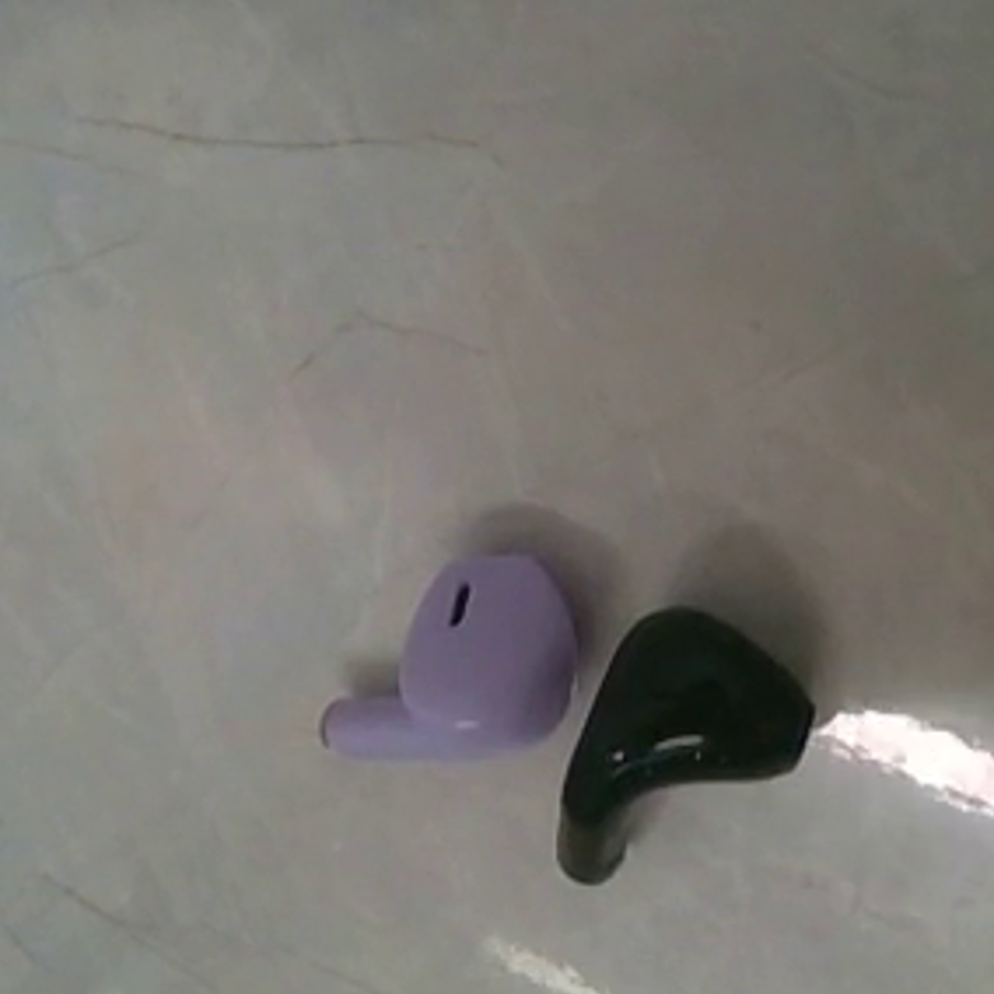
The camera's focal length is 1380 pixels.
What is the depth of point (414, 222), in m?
0.110
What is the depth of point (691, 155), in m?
0.098
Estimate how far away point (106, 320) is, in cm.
13.0
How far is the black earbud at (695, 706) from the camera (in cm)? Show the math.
Physical size ~ 2.0 cm
Endpoints: (565, 783), (777, 659)
Size in the image = sqrt((777 - 565)**2 + (783 - 659)**2) = 246 px
Depth = focal length * physical size / size in the image = 1380 * 2.0 / 246 = 11.2 cm
